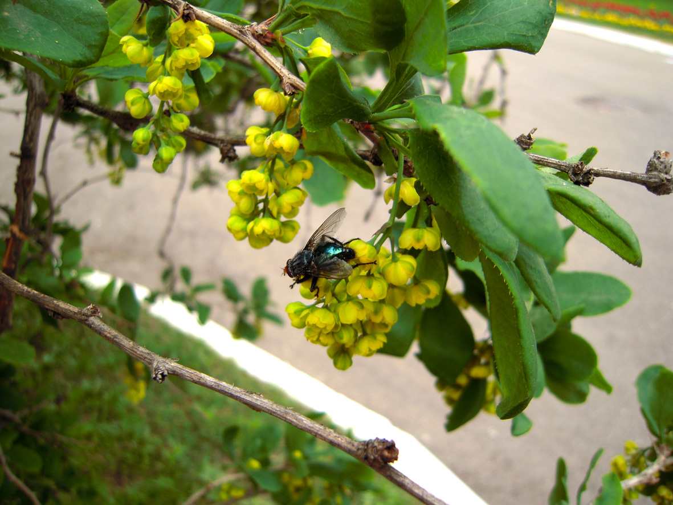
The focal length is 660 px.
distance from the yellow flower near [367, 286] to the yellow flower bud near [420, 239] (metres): 0.009
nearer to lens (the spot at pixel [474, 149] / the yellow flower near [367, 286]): spot at pixel [474, 149]
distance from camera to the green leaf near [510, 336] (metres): 0.077
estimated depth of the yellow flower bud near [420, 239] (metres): 0.082
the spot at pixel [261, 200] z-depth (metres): 0.092
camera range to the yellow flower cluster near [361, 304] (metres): 0.084
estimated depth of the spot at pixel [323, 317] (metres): 0.083
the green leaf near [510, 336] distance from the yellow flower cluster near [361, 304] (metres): 0.019
